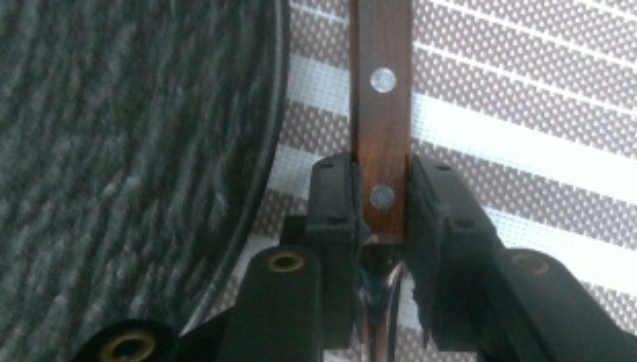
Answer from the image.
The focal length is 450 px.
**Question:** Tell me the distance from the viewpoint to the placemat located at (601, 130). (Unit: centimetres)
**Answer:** 11.3

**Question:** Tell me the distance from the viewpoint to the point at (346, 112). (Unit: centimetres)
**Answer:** 11.1

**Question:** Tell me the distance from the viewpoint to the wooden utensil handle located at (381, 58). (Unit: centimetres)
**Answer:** 8.4

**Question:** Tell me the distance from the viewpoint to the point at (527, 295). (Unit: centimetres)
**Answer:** 6.1

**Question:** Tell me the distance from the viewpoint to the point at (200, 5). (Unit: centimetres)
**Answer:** 9.3

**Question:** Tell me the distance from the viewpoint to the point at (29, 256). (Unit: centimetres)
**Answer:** 9.7

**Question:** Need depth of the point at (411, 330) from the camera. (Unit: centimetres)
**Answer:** 9.8

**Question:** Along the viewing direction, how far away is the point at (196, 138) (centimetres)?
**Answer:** 9.2

